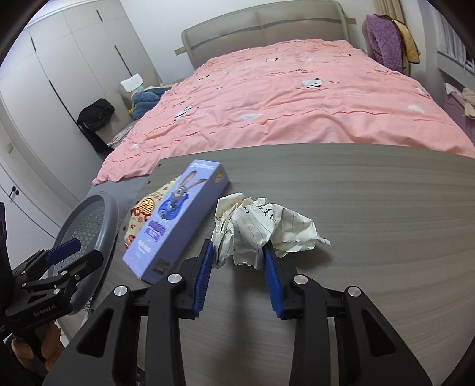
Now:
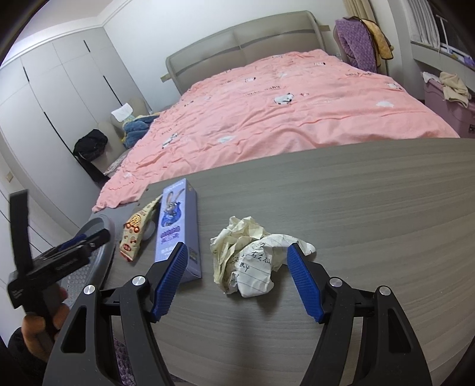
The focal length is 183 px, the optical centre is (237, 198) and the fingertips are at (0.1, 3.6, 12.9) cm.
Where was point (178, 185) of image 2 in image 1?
[206, 166]
